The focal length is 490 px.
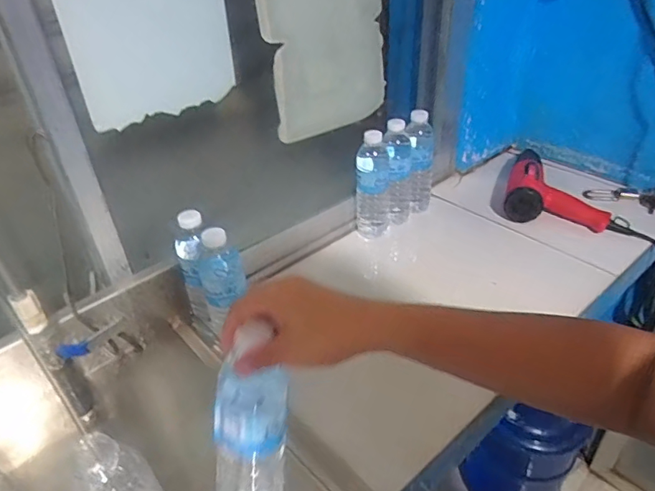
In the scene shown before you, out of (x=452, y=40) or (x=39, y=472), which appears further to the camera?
(x=452, y=40)

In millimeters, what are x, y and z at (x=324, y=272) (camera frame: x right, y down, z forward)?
(-6, 52, 954)

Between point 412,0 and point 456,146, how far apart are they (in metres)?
0.324

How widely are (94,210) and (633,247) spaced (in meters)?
0.893

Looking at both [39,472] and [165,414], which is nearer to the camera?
[39,472]

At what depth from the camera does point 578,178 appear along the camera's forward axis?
1092 mm

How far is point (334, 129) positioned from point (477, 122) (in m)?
0.401

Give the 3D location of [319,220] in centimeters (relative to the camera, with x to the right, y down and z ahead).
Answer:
(-1.6, -4.7, 93.7)

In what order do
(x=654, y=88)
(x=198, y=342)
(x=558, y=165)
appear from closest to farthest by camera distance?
(x=198, y=342) < (x=654, y=88) < (x=558, y=165)

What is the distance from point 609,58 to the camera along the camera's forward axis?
98.9 centimetres

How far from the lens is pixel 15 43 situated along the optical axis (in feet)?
1.692

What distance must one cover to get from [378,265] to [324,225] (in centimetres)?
14.2

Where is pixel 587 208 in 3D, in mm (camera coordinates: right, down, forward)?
(486, -68, 930)

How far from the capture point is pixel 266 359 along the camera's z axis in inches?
15.28

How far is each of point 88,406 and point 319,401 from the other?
28.4 cm

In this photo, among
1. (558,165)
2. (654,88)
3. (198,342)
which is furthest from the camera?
(558,165)

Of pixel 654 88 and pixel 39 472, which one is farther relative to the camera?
pixel 654 88

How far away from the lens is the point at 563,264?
0.894 meters

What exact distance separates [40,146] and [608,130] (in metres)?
1.044

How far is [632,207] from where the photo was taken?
97.8 cm

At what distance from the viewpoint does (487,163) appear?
115.9 cm

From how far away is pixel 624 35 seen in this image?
95.0 cm

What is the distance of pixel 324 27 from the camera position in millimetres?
769
